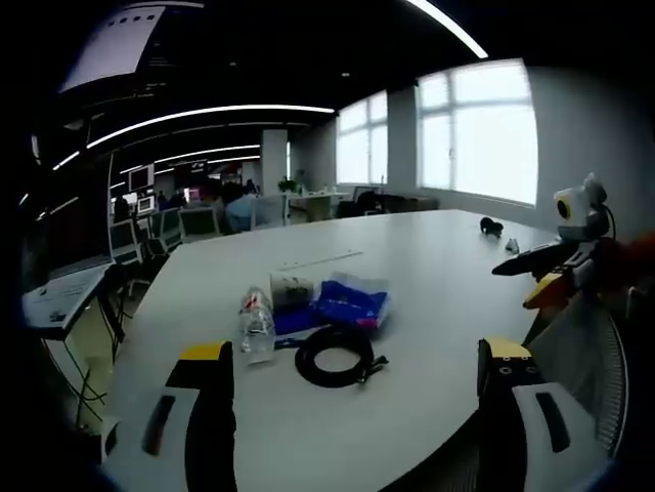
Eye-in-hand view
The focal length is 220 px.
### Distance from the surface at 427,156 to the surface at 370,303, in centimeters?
Roughly 301.0 cm in a straight line.

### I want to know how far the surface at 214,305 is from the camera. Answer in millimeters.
Roughly 416 mm.

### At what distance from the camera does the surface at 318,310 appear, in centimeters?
The surface at 318,310 sits about 37.8 cm away.

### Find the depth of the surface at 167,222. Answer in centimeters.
191.7 cm from the camera.

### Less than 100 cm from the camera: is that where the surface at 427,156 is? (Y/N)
N.

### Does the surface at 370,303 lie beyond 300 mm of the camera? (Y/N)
Y.

